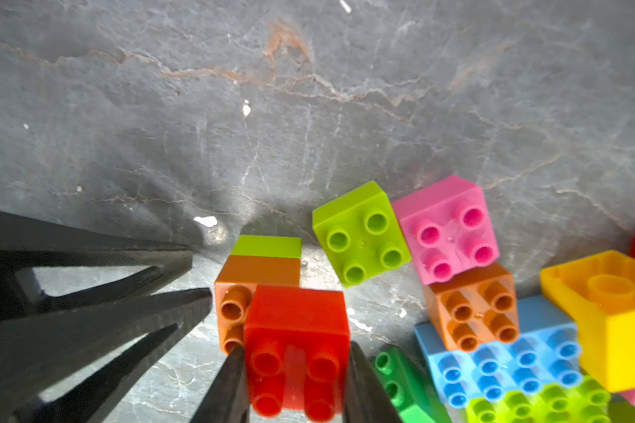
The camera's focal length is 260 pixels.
> To put a marker next to the lime brick at column 252, row 245 on the side farthest from the orange brick at column 472, row 303, should it go on the left or right of the lime brick at column 252, row 245 in the photo?
left
> Which side of the photo, bottom or top, should a crop start from so that the longer blue brick at column 500, row 368 disappears before the lime brick at column 252, row 245?
bottom
> Suppose someone exchanges the positions of the orange brick at column 472, row 303 and the lime brick at column 252, row 245; where would the lime brick at column 252, row 245 sit relative to the orange brick at column 472, row 303 in the photo, right or left?
right
> If the camera swivels sideways, in which direction, right or left, is the longer blue brick at column 500, row 368 lost before it is ever centred?
left
